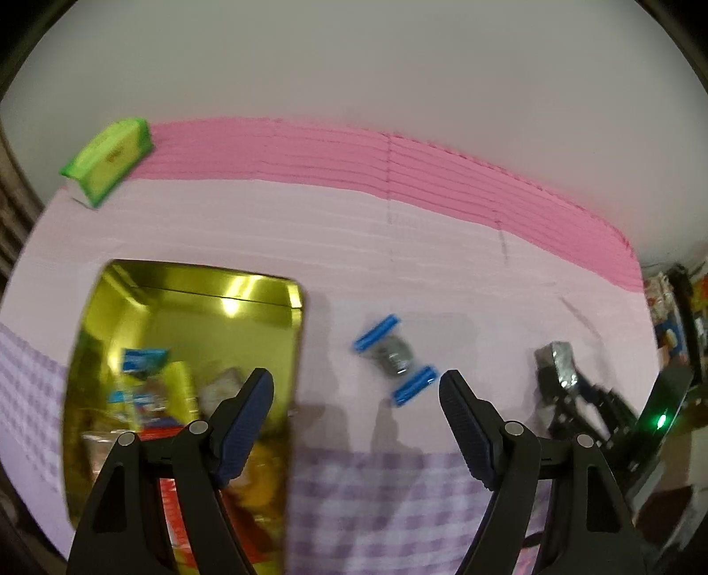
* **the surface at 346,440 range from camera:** 18.0 centimetres.
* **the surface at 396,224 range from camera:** 27.4 centimetres.
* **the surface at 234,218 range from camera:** 24.4 centimetres.
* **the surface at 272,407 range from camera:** 17.9 centimetres.
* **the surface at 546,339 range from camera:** 24.7 centimetres.
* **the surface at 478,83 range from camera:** 24.8 centimetres.
